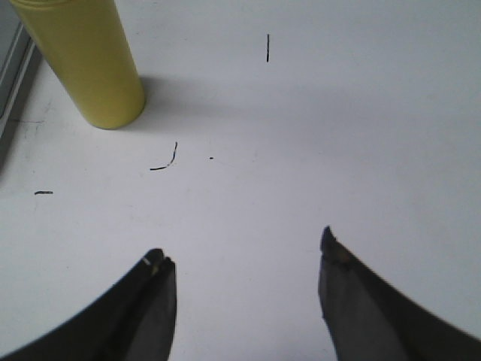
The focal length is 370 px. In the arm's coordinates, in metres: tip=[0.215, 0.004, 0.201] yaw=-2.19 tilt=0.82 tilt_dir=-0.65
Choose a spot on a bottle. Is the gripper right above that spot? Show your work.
Bottle: at (79, 37)
Where the gripper would land: (239, 323)
Gap right in the image: about -0.107 m
Gap up in the image: about 0.171 m
Image right, in the arm's axes = (cos(yaw), sin(yaw)) = (cos(-2.19), sin(-2.19)) = (-0.580, -0.814)
Image up, in the arm's axes = (-sin(yaw), cos(yaw)) = (0.814, -0.580)
Move = gap right * image right + gap up * image up = -0.107 * (-0.580, -0.814) + 0.171 * (0.814, -0.580) = (0.201, -0.012) m
New position = tip + move = (0.215, 0.004) + (0.201, -0.012) = (0.416, -0.008) m
Distance to move = sqrt(0.201^2 + (-0.012)^2) = 0.201 m
Lined up (within 0.02 m)? 0.201 >= 0.02, so no
